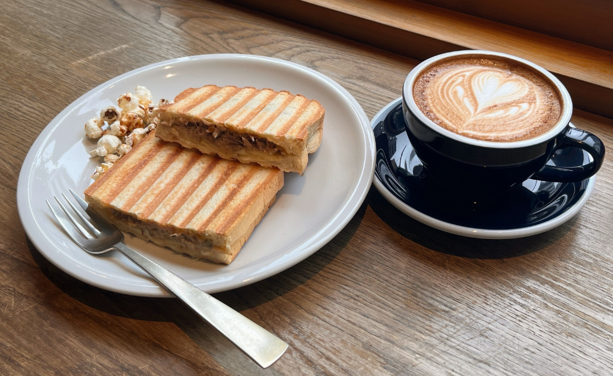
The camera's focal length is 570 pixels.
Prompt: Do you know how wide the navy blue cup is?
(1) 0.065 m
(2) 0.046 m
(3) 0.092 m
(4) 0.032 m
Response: (3)

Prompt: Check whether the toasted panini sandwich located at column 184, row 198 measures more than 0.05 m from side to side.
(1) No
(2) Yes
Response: (2)

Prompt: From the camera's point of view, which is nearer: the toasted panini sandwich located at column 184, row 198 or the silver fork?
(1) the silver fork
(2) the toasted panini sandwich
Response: (1)

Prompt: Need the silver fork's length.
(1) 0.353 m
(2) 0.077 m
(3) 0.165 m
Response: (3)

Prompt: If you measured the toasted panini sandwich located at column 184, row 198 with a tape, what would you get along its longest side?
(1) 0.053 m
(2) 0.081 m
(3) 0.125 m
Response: (3)

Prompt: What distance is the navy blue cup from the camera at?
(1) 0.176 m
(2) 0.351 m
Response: (2)

